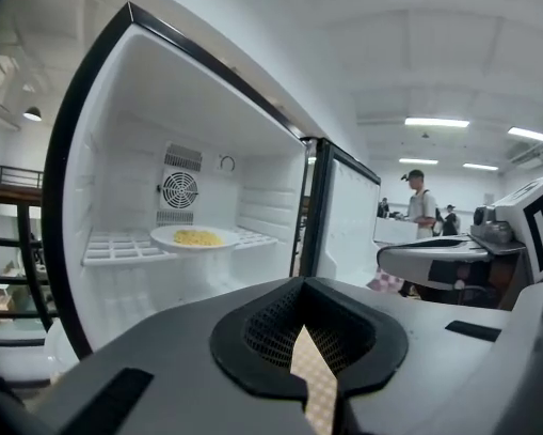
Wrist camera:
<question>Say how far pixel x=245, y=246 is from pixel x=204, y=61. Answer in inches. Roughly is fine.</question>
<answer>About 12 inches apart.</answer>
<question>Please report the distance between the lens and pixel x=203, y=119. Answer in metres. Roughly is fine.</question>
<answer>I'd say 0.26 metres.</answer>
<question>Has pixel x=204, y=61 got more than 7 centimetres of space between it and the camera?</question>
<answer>Yep.</answer>
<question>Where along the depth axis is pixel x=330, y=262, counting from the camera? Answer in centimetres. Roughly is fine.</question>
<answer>Looks like 36 centimetres.</answer>
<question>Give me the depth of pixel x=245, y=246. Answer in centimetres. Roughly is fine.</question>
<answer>About 31 centimetres.</answer>
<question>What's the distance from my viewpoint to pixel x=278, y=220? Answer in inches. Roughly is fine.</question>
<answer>It's 16 inches away.</answer>
